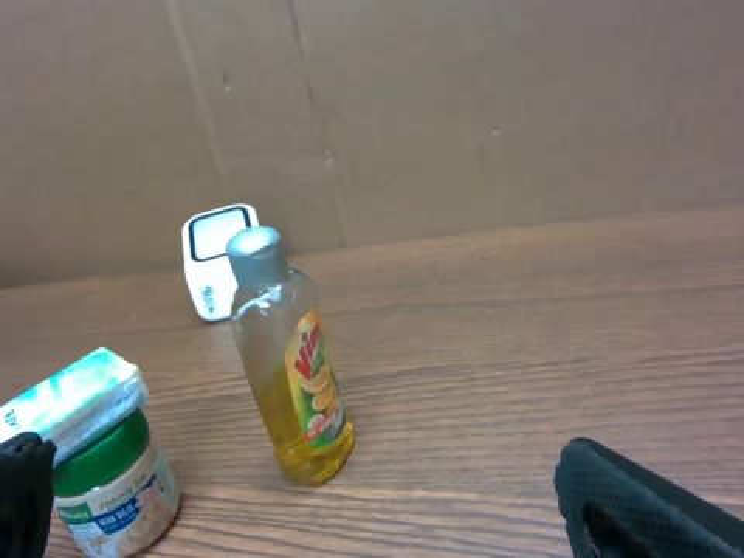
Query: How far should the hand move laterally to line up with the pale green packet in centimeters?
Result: left by 12.4
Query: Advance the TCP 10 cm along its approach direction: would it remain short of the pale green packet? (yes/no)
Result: yes
